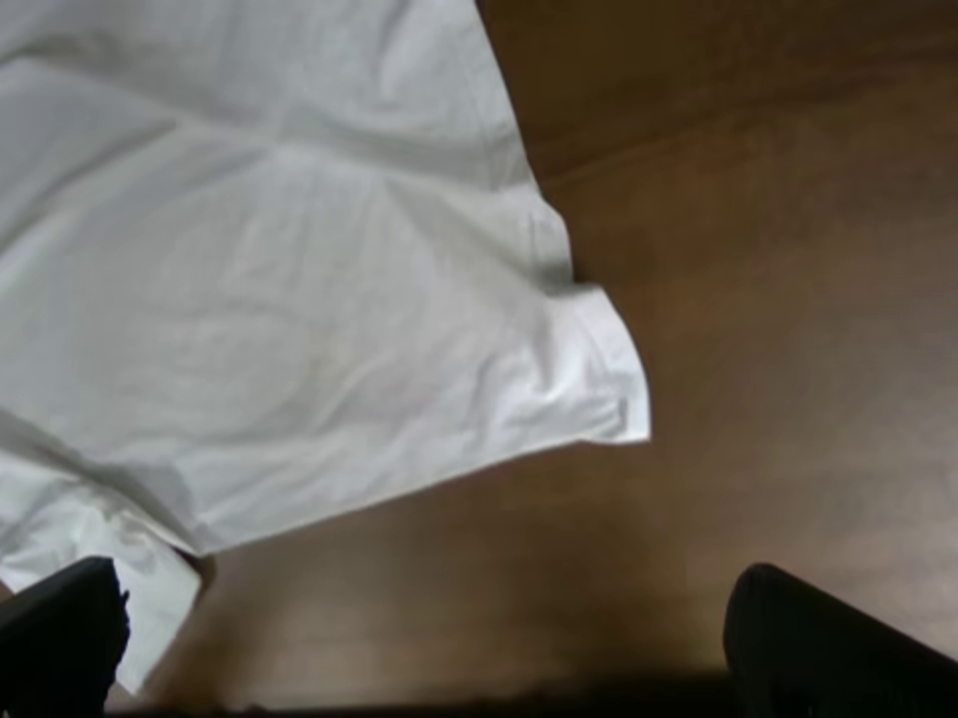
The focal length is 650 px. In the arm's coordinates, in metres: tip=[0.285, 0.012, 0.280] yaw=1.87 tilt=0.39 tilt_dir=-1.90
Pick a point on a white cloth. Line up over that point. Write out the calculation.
White cloth: pixel (188, 238)
Spot straight below the gripper: (587, 324)
Gap right in the picture ≈ -0.267 m
Gap up in the picture ≈ 0.043 m
Picture right, in the arm's axes = (cos(yaw), sin(yaw)) = (cos(1.87), sin(1.87)) = (-0.295, 0.956)
Picture up, in the arm's axes = (-sin(yaw), cos(yaw)) = (-0.956, -0.295)
Move = gap right · picture right + gap up · picture up = -0.267 · (-0.295, 0.956) + 0.043 · (-0.956, -0.295) = (0.038, -0.268) m
Goal = tip + move = (0.285, 0.012) + (0.038, -0.268) = (0.323, -0.256) m
Length of the move = √(0.038² + (-0.268)²) = 0.271 m
Lined up before moving (within 0.02 m)? 0.271 ≥ 0.02, so no
